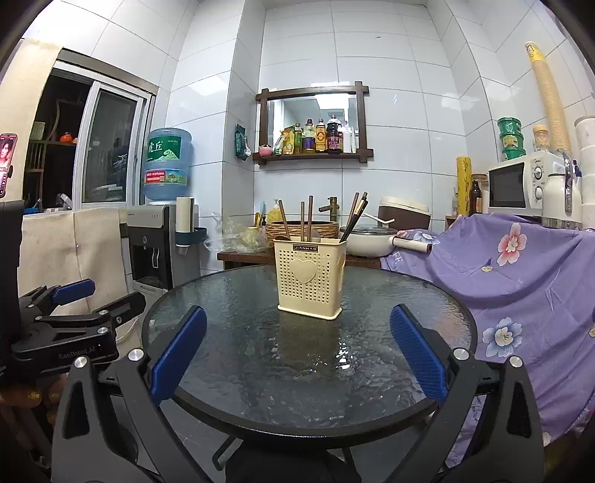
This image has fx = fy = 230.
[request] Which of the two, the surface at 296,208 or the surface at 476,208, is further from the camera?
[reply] The surface at 296,208
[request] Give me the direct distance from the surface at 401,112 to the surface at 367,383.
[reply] About 60.6 in
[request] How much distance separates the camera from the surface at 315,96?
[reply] About 53.3 in
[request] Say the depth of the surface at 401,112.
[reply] About 48.3 in
